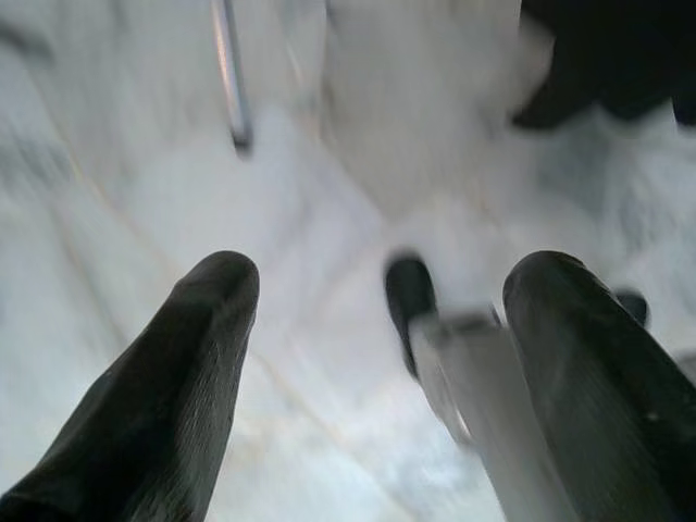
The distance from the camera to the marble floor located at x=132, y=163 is 62.0 centimetres.
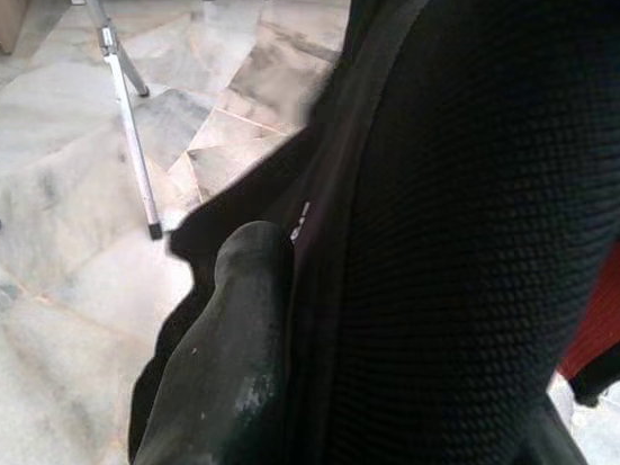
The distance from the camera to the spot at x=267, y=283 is 7.2 centimetres.
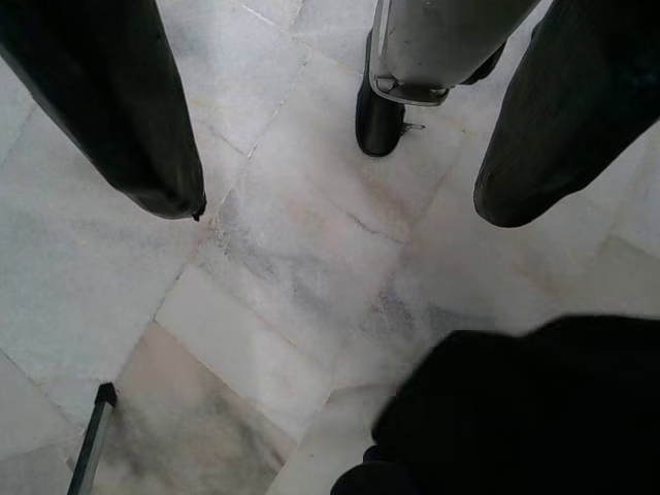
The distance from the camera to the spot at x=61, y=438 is 64.9 centimetres.
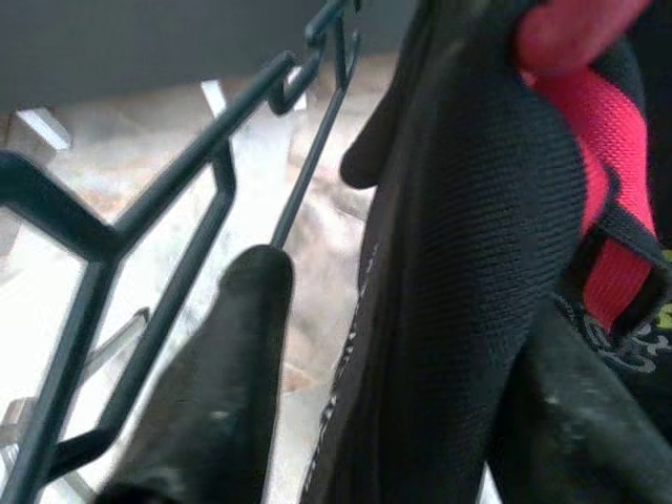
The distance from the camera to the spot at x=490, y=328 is 5.7 centimetres.
